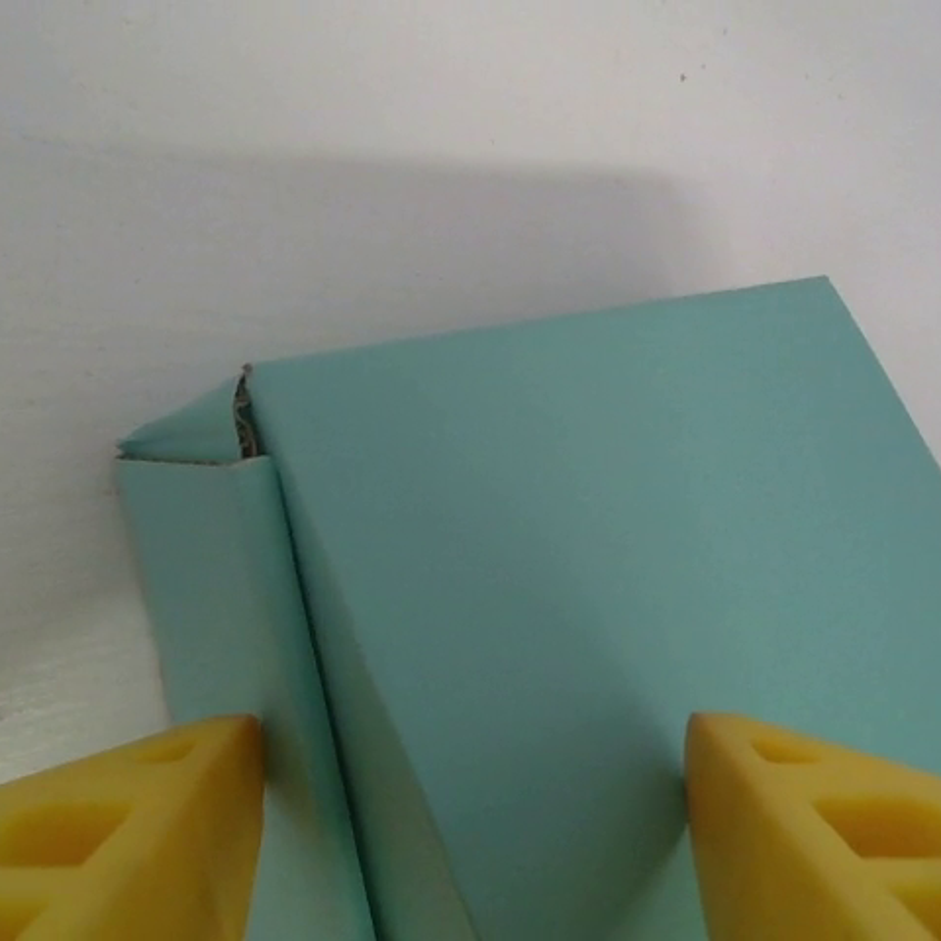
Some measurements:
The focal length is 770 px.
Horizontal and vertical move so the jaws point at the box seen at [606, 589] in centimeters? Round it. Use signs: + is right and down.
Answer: (2, -1)
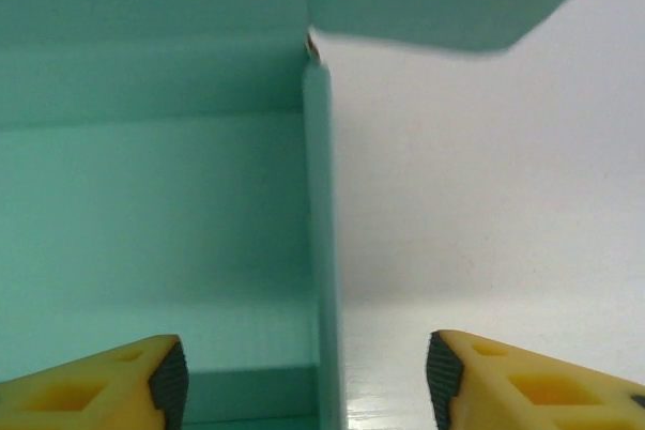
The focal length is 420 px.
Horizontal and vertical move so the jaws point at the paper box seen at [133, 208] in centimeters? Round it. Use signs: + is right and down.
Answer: (-6, -1)
